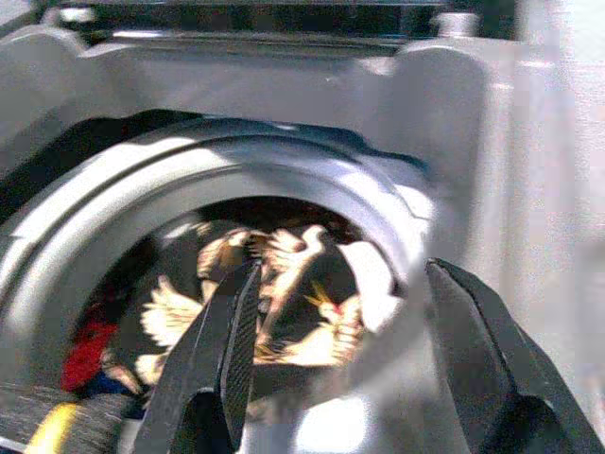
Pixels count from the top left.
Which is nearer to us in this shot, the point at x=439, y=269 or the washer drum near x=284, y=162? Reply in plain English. Of the point at x=439, y=269 and the washer drum near x=284, y=162, nearest the camera position is the point at x=439, y=269.
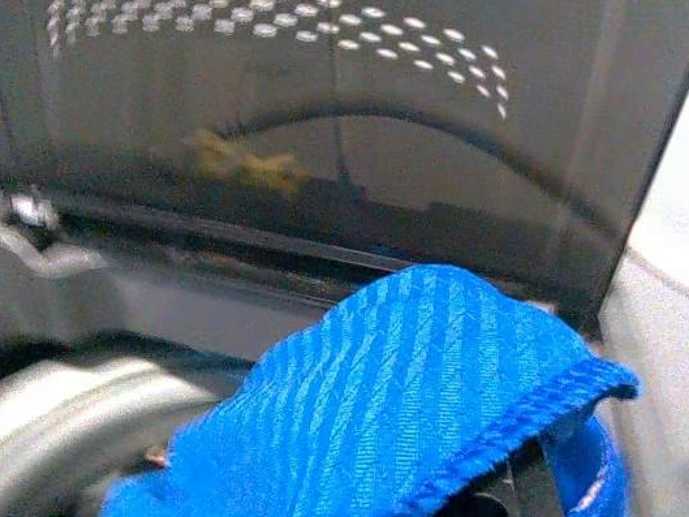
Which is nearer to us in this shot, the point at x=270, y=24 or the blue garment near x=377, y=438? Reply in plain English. Of the point at x=270, y=24 and the blue garment near x=377, y=438, nearest the camera position is the blue garment near x=377, y=438.
